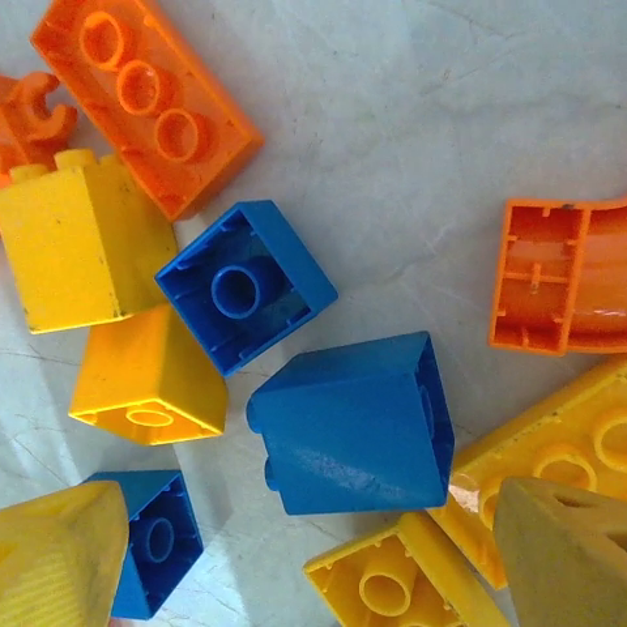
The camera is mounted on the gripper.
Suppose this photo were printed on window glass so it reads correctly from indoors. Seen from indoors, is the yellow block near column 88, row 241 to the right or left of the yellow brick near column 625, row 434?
Left.
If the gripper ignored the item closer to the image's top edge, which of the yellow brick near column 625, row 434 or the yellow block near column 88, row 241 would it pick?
The yellow brick.
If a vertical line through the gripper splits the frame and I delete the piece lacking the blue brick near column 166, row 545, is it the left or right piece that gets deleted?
Right.
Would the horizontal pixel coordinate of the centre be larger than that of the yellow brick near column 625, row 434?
No.
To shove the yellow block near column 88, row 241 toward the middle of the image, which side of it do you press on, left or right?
Left.
